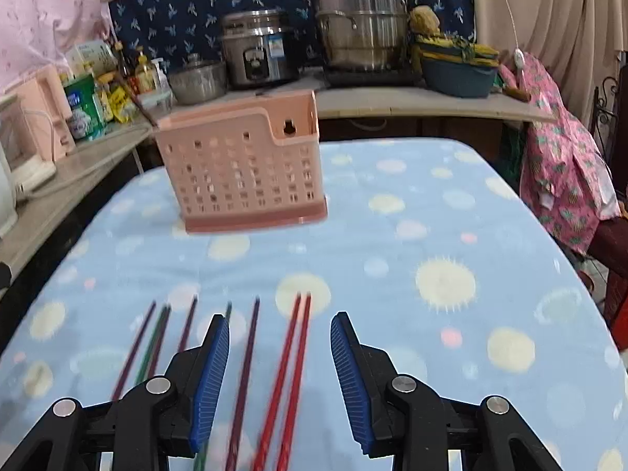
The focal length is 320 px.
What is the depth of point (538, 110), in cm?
61.8
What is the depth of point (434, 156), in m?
0.49
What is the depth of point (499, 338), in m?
0.22
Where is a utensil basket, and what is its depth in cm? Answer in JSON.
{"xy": [244, 163], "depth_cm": 34.8}
